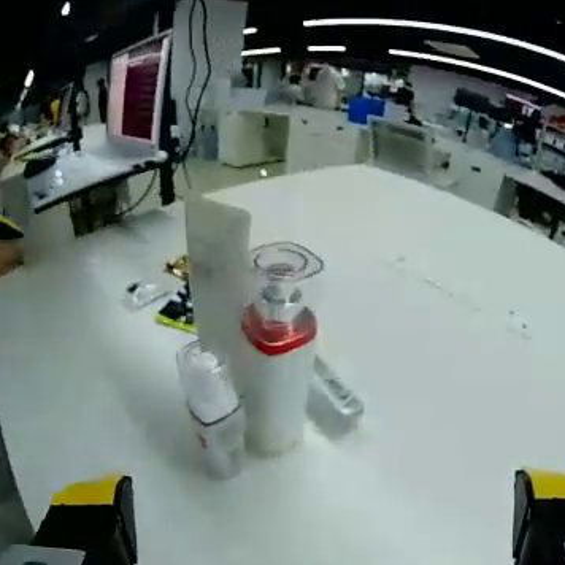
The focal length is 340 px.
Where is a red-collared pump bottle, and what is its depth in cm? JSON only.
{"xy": [281, 324], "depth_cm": 18.3}
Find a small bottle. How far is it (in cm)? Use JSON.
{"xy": [213, 403], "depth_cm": 18.3}
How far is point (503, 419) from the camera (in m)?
0.31
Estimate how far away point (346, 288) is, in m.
0.46
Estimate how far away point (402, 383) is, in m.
0.34
